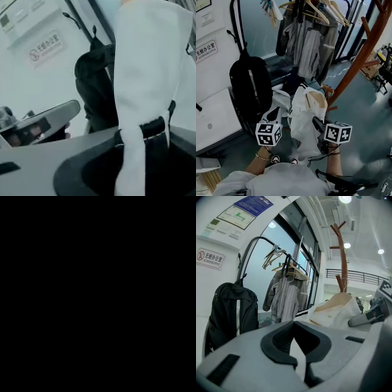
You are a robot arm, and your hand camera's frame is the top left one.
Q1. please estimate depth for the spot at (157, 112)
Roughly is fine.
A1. 4 inches

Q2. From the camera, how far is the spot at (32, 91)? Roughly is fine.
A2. 37 inches

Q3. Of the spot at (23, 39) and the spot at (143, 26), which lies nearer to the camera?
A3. the spot at (143, 26)

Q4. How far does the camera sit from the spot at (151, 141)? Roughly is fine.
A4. 4 inches

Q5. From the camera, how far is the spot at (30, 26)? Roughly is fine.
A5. 27 inches

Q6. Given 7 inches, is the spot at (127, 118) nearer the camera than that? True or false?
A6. true

